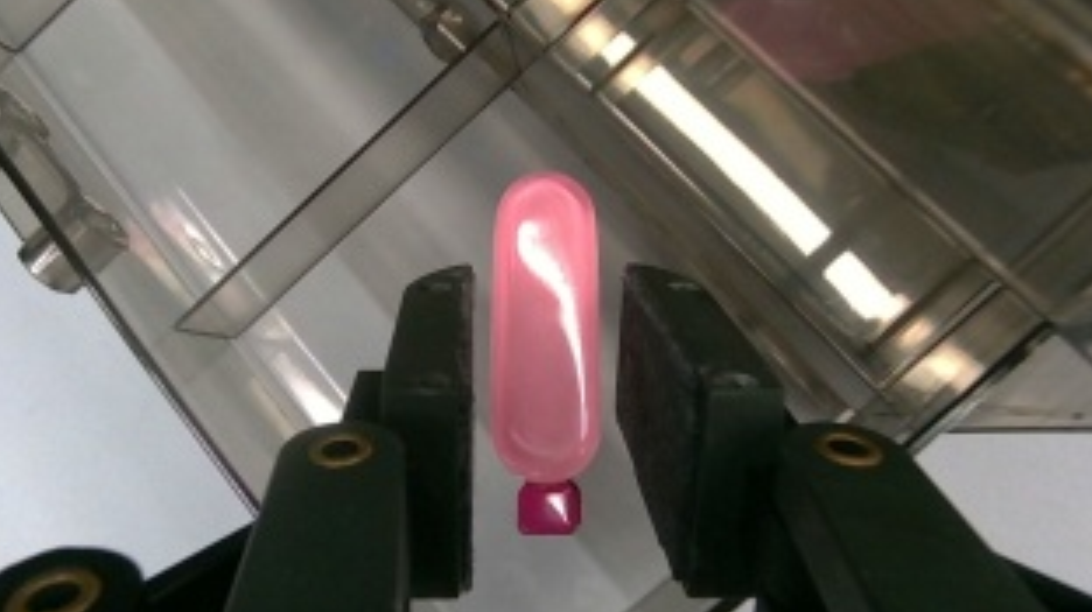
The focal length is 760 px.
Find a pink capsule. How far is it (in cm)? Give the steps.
Pixel: (544, 330)
Opposite edges: (546, 176), (546, 533)
Size in pixels = 533 - 176 = 357 px
Real size ~ 4.2 cm
Depth = focal length * real size / size in pixels = 760 * 4.2 / 357 = 8.9 cm
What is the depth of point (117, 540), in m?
0.152
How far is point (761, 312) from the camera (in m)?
0.140
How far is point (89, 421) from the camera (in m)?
0.158
